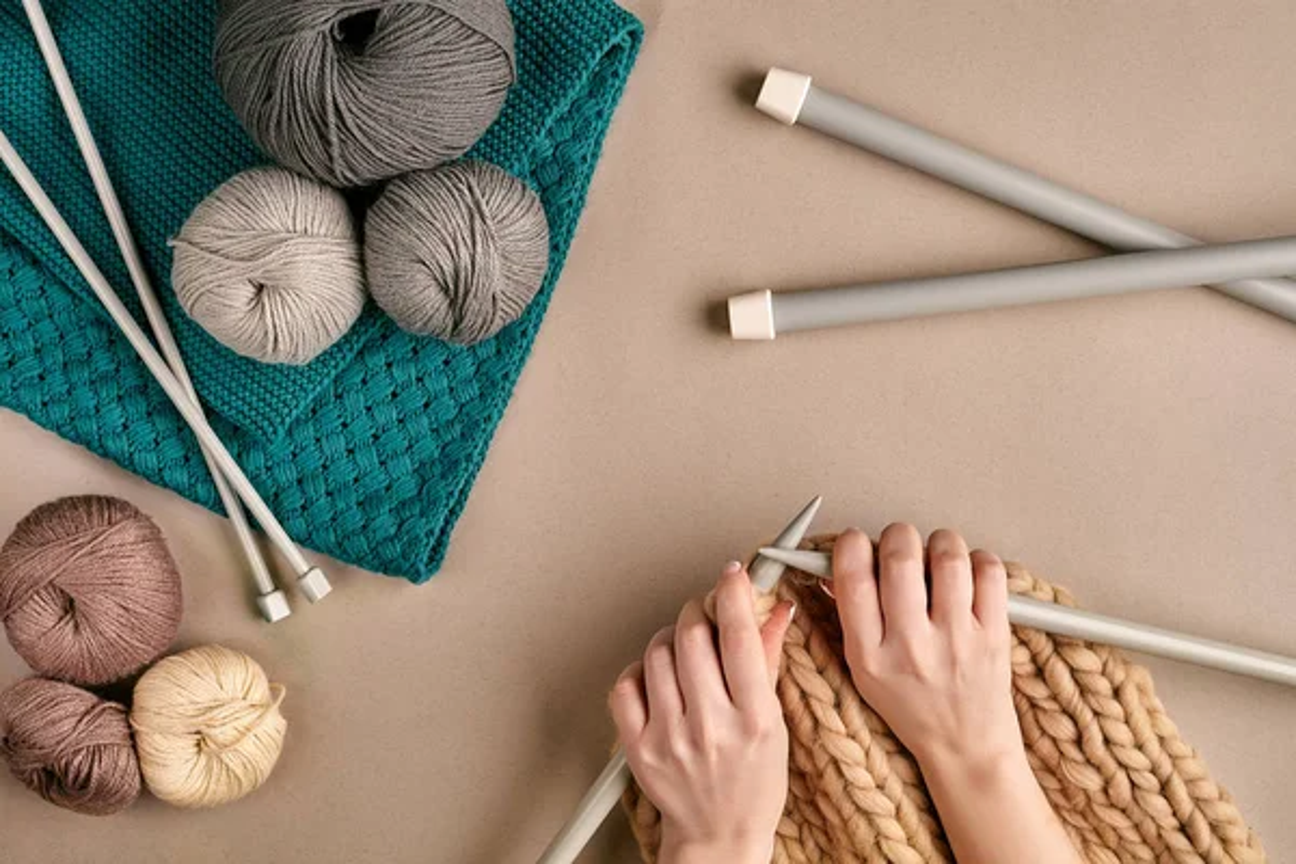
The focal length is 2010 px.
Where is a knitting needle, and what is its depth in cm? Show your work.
Pixel: (1102, 627)
Opposite edges: (761, 549), (1292, 675)
Size in pixels = √((1292 − 761)² + (675 − 549)²) = 546 px
True size ≈ 26.1 cm
Depth = focal length × true size / size in pixels = 2010 × 26.1 / 546 = 96.1 cm
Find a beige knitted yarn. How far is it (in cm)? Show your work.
Pixel: (206, 726)
Opposite edges: (189, 806), (223, 649)
Size in pixels = √((223 − 189)² + (806 − 649)²) = 161 px
True size ≈ 7.9 cm
Depth = focal length × true size / size in pixels = 2010 × 7.9 / 161 = 98.6 cm
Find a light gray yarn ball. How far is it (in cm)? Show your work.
Pixel: (271, 266)
Opposite edges: (208, 197), (338, 338)
Size in pixels = √((338 − 208)² + (338 − 197)²) = 192 px
True size ≈ 9.0 cm
Depth = focal length × true size / size in pixels = 2010 × 9.0 / 192 = 94.2 cm
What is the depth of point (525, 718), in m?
1.020
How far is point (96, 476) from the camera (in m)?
1.038
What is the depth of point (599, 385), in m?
1.031
